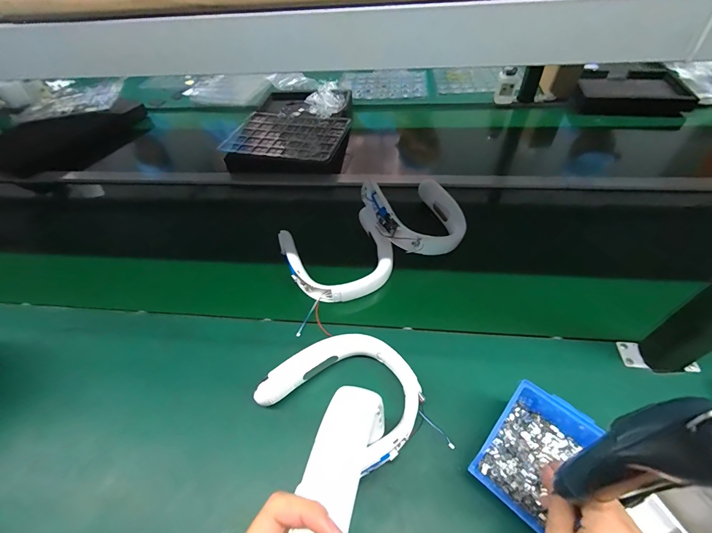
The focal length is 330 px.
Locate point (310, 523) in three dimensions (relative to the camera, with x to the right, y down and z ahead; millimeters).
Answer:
(-30, 173, 223)

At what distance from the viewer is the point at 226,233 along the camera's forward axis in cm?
197.8

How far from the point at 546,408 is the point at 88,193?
2.037 meters

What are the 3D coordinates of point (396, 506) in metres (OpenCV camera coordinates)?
(0.049, 0.296, 0.407)

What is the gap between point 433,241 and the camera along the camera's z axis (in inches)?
24.78

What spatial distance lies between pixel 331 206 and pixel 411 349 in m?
1.399

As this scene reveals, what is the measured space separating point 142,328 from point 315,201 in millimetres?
1278

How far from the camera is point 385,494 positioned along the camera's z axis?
417 mm

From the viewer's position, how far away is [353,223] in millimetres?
1884

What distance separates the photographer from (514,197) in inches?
48.25

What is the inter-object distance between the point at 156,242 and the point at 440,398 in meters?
1.964

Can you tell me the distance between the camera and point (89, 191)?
1618mm

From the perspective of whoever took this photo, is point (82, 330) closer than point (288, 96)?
Yes

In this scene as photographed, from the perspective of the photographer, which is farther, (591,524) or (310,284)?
(310,284)

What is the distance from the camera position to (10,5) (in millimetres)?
258

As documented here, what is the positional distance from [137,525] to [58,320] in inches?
17.15

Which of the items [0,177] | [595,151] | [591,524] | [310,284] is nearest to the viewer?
[591,524]

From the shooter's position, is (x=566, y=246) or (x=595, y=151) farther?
(x=595, y=151)

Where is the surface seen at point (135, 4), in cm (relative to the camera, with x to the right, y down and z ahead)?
(-17.3, -20.6, 25.9)

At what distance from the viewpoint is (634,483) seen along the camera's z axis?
0.695ft

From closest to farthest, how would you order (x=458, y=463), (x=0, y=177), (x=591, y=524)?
(x=591, y=524) → (x=458, y=463) → (x=0, y=177)

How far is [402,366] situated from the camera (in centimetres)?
48.3

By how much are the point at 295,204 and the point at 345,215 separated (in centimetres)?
28.0
